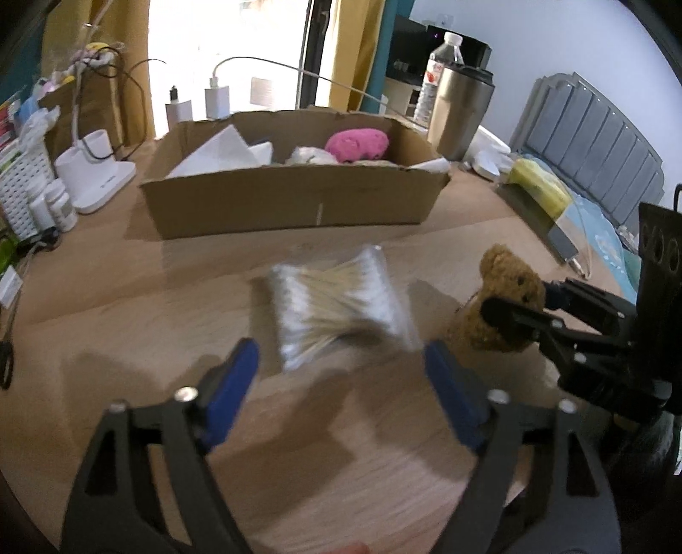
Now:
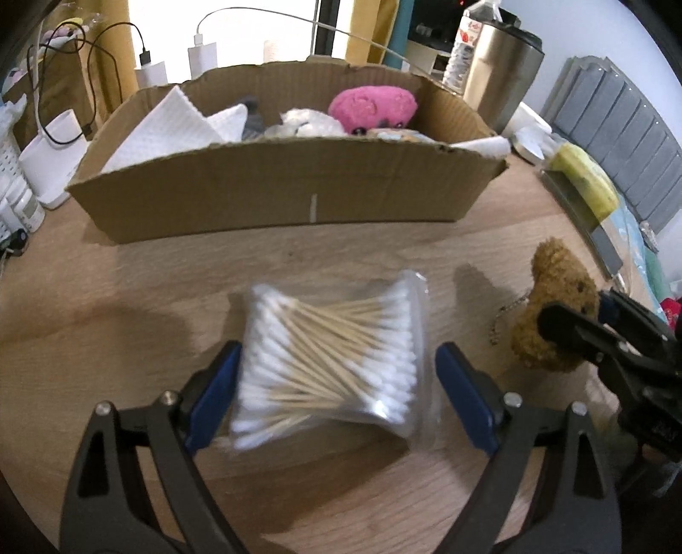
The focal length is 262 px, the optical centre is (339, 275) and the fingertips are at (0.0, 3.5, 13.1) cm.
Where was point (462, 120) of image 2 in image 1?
[422, 151]
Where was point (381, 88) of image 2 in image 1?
[362, 130]
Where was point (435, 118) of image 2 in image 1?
[402, 150]
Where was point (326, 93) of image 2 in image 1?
[322, 135]
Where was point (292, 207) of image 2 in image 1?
[304, 213]
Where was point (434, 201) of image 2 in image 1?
[402, 207]
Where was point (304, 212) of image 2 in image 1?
[312, 216]
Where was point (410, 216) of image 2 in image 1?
[386, 220]
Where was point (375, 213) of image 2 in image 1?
[362, 218]
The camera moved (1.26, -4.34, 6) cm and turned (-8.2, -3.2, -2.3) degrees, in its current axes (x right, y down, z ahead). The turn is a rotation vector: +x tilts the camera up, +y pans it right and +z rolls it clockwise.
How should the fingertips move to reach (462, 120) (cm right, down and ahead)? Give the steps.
Same point in image 1: (422, 151)
Lens distortion: too large to triangulate
Depth by eye ≈ 15.6 cm
Right of the camera ≈ 9.3 cm
Down from the camera ≈ -11.7 cm
From the fingertips = (right, down, depth) − fingertips = (9.3, -11.7, 15.6) − (0.0, 3.5, 13.1) = (9.3, -15.2, 2.5) cm
Is that point where the fingertips would close? no
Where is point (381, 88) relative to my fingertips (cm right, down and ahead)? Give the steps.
Same point in image 1: (362, 130)
Lens distortion: too large to triangulate
Depth by eye ≈ 16.1 cm
Right of the camera ≈ 3.3 cm
Down from the camera ≈ -14.3 cm
From the fingertips = (right, down, depth) − fingertips = (3.3, -14.3, 16.1) − (0.0, 3.5, 13.1) = (3.3, -17.8, 3.0) cm
Is that point where the fingertips would close? no
